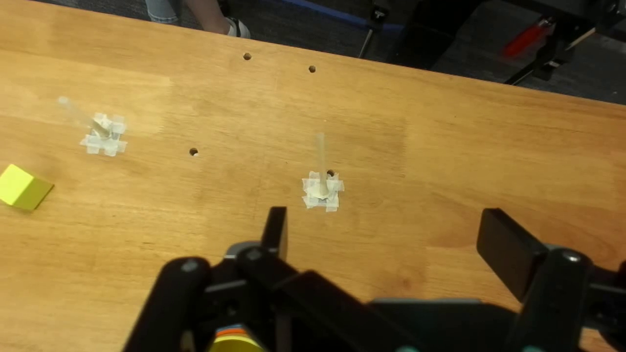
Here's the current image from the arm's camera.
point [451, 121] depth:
44.2 centimeters
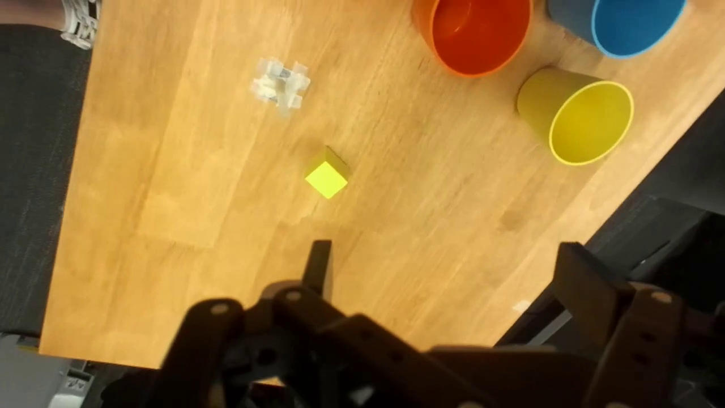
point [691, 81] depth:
45.5 centimeters
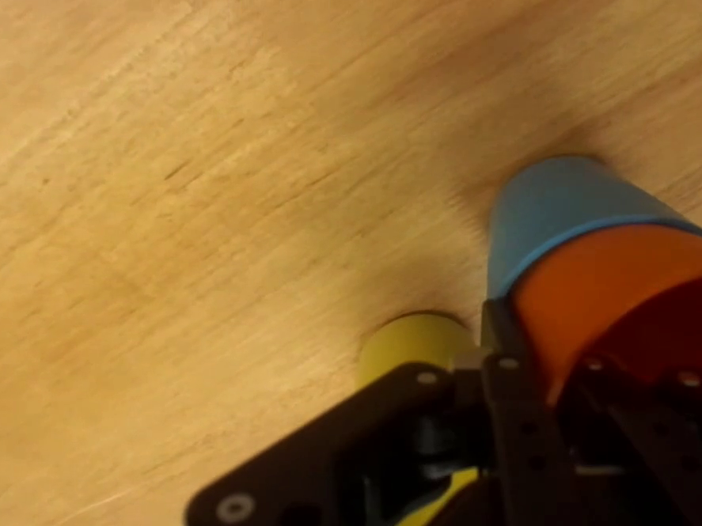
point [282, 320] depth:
26.8 centimeters
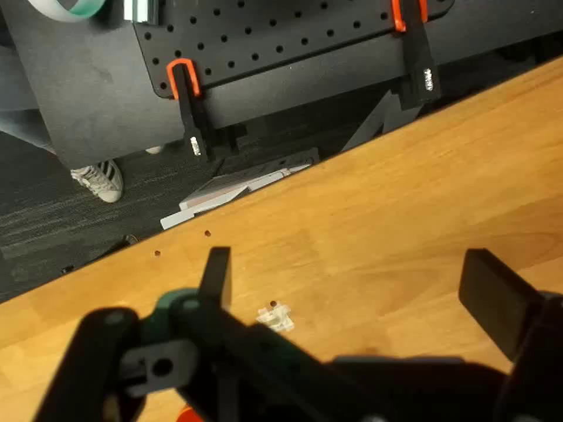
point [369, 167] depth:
52.6 centimeters
